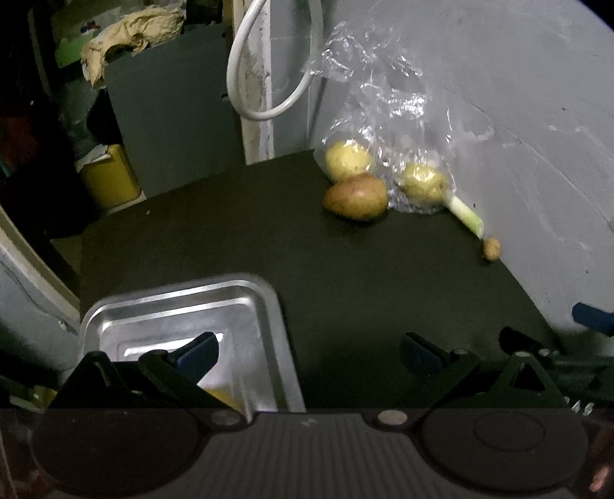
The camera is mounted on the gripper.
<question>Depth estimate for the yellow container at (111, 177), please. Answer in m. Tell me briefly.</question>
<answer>Roughly 1.188 m.</answer>
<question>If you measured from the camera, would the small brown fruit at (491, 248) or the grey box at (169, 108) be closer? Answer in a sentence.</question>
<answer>Pretty sure it's the small brown fruit.</answer>
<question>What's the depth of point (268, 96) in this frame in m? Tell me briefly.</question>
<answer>0.550 m from the camera.</answer>
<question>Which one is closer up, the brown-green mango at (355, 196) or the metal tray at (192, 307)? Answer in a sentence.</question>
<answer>The closer one is the metal tray.</answer>
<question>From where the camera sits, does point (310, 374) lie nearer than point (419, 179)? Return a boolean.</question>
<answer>True</answer>
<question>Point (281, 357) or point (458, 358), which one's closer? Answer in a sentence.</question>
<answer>Point (458, 358) is nearer.</answer>
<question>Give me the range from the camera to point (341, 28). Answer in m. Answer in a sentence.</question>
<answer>It's roughly 0.265 m from the lens.</answer>
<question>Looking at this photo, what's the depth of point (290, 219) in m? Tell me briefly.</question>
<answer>Around 0.322 m.</answer>
